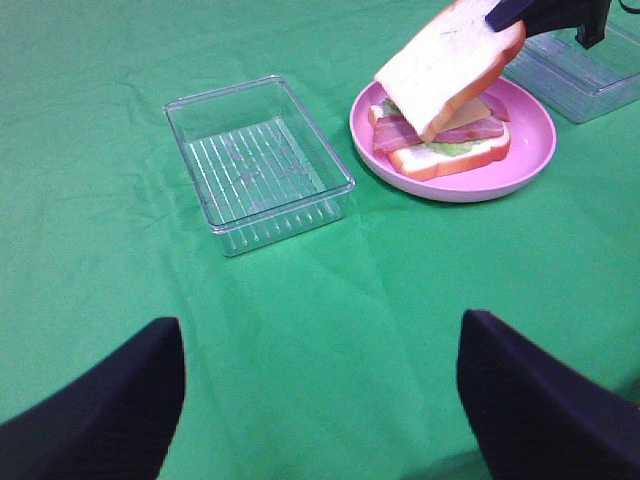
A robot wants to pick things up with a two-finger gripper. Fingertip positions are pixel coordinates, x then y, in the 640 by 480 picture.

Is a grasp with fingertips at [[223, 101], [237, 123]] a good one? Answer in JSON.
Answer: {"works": true}

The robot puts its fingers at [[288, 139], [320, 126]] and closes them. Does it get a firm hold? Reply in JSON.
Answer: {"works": true}

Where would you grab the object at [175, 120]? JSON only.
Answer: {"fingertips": [[289, 140], [313, 115]]}

